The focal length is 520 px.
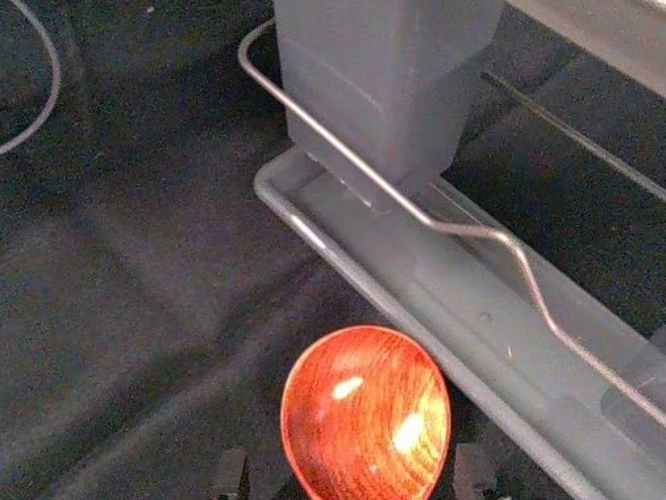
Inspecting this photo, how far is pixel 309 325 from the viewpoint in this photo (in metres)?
0.223

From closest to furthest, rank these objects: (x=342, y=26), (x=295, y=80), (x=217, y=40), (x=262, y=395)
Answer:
(x=342, y=26), (x=295, y=80), (x=262, y=395), (x=217, y=40)

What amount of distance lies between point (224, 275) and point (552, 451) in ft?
0.491

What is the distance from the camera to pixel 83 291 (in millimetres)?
227

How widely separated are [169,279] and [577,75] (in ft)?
0.841

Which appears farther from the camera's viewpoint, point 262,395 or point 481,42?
point 262,395

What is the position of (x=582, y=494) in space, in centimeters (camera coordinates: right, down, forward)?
(8.4, 8.3, 17.3)

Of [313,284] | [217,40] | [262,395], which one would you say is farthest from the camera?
[217,40]

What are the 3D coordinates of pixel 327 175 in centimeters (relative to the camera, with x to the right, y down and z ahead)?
(-0.3, -3.6, 25.3)

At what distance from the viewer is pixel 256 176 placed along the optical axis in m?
0.237

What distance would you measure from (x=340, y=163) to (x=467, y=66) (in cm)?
5.8

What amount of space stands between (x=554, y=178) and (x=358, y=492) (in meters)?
0.185

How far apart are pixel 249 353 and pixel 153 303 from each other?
4.9cm

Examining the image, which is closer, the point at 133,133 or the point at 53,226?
the point at 53,226

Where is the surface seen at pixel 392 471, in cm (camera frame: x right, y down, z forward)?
(2.1, 7.8, 17.9)

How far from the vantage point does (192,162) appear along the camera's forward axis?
0.266 m

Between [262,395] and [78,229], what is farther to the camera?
[78,229]

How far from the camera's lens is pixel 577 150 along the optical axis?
0.279 meters

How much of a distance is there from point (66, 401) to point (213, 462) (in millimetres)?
66

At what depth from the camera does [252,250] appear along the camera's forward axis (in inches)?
9.49

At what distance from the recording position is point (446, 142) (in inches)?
7.45

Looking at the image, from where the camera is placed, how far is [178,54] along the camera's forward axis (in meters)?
0.306

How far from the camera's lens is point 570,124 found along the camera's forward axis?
0.292m
